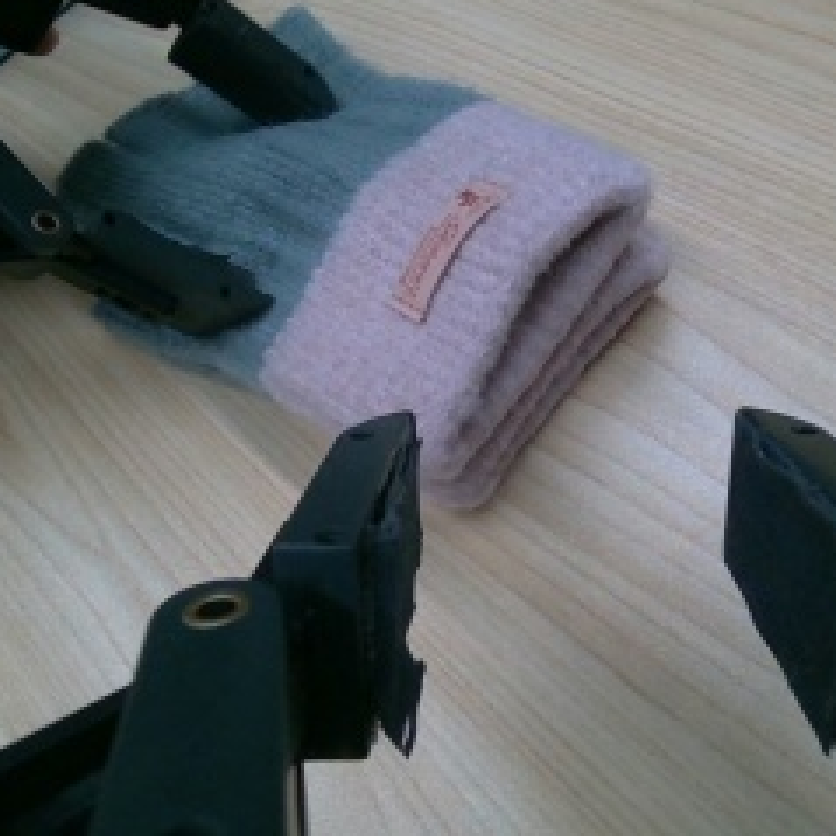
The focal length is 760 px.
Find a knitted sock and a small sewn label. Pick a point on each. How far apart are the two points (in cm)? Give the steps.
Knitted sock: pixel (431, 222), depth ≈ 15.2 cm
Small sewn label: pixel (480, 197), depth ≈ 15.1 cm
Gap across the image ≈ 1.1 cm
Depth gap = 15.2 − 15.1 = 0.1 cm
Total distance = √(gap across the image² + depth gap²) = √(1.1² + 0.1²) = 1.1 cm
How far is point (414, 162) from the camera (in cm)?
15.9
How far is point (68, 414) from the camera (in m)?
0.194
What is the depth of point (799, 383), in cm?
16.8
